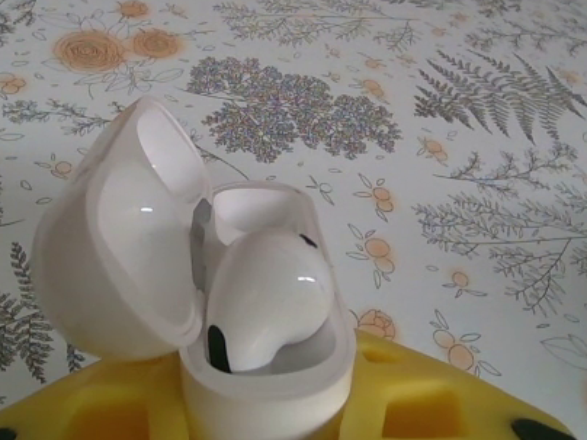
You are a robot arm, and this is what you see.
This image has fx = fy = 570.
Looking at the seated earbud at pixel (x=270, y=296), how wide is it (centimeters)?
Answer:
1.5
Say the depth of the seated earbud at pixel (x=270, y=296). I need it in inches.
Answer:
2.6
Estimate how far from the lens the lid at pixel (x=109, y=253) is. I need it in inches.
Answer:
2.4
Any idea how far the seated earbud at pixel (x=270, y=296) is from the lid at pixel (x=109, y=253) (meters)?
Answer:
0.019
